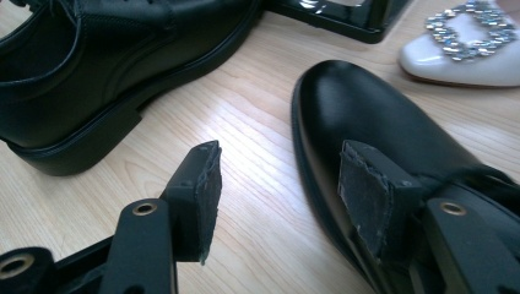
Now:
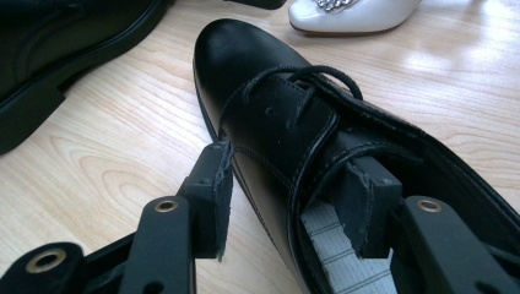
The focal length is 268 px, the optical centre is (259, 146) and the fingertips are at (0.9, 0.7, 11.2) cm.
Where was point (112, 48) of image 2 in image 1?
[193, 70]
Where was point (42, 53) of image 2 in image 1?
[130, 75]
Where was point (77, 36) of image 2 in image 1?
[165, 58]
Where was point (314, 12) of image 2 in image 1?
[437, 59]
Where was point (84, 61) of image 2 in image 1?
[165, 83]
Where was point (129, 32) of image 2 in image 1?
[212, 55]
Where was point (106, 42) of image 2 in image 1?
[189, 64]
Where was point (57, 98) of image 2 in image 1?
[134, 119]
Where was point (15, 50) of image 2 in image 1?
[108, 74]
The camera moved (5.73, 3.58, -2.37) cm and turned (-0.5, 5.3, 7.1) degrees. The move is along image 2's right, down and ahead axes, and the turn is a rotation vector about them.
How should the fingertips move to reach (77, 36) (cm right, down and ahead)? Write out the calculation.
In image 1: (165, 58)
Lens distortion: small
Without the rotation = (165, 58) rotated by (0.5, -5.3, -7.1) degrees = (125, 66)
Disparity in x = 125 - 77 = 48 px
Pixels from centre = 125 - 259 = -134 px
Depth = (focal length × move right - pixels from centre × move ahead) / disparity = (268 × 5.73 - (-134) × (-2.37)) / 48 = (1535.64 - 317.58) / 48 = 1218.06 / 48 = 25.4 cm
Right of the camera ≈ -17.4 cm
Down from the camera ≈ -10.6 cm
From the fingertips = (right, down, depth) - fingertips = (-17.4, -10.6, 25.4) - (0.9, 0.7, 11.2) = (-18.3, -11.3, 14.2) cm
Would closing now pinch that exact spot? no
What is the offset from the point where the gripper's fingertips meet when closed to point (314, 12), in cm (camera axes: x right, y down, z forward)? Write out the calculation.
In image 1: (437, 59)
Lens distortion: small
Without the rotation = (437, 59) rotated by (0.5, -5.3, -7.1) degrees = (392, 42)
Disparity in x = 392 - 314 = 78 px
Pixels from centre = 392 - 259 = 133 px
Depth = (focal length × move right - pixels from centre × move ahead) / disparity = (268 × 5.73 - 133 × (-2.37)) / 78 = (1535.64 - (-315.21)) / 78 = 1850.85 / 78 = 23.7 cm
Right of the camera = (x - centre x) × depth / focal length = (314 - 259) × 23.7 / 268 = 4.9 cm
Down from the camera = (y - centre y) × depth / focal length = (12 - 146) × 23.7 / 268 = -11.8 cm
From the fingertips = (right, down, depth) - fingertips = (4.9, -11.8, 23.7) - (0.9, 0.7, 11.2) = (4.0, -12.5, 12.5) cm
Would closing now pinch that exact spot? no
